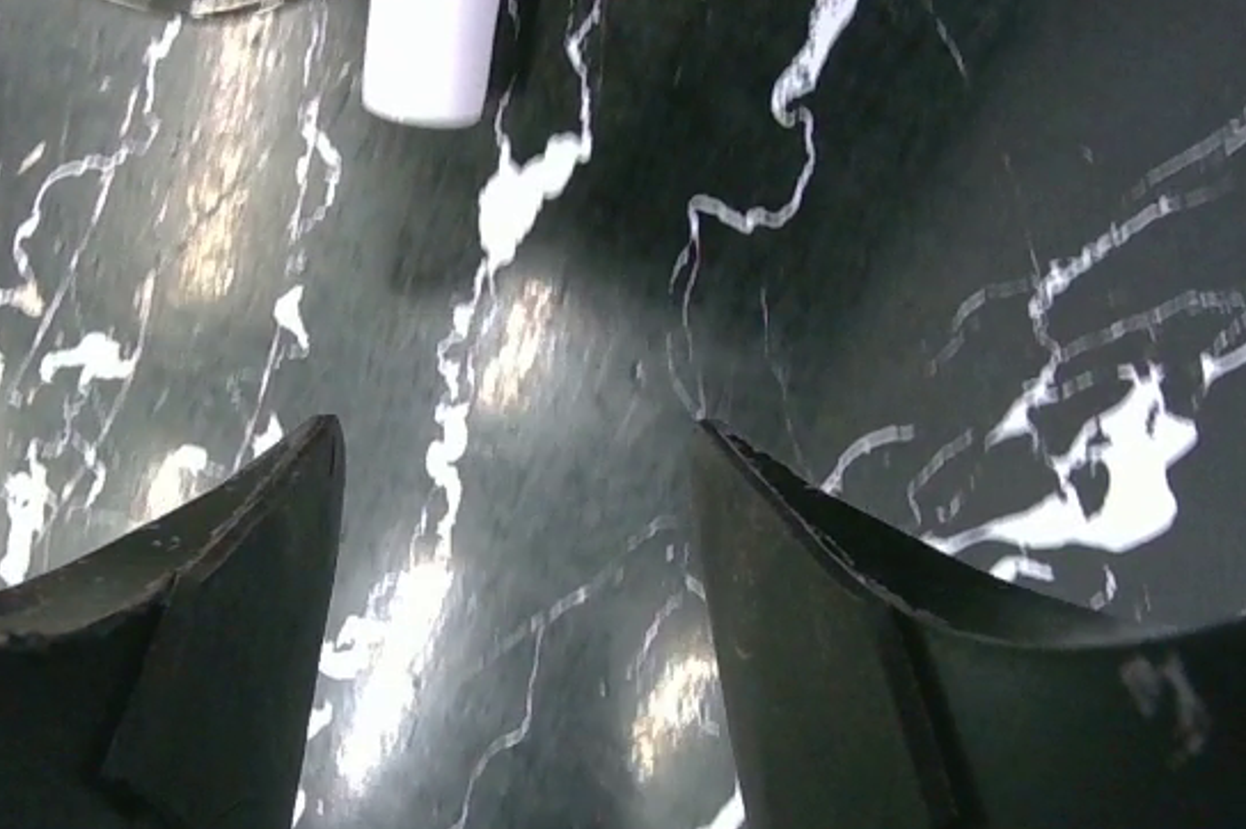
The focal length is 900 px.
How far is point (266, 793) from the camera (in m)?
0.104
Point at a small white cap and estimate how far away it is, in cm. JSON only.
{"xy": [434, 10], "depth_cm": 13.3}
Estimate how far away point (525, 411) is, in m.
0.181
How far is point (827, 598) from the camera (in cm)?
8.2
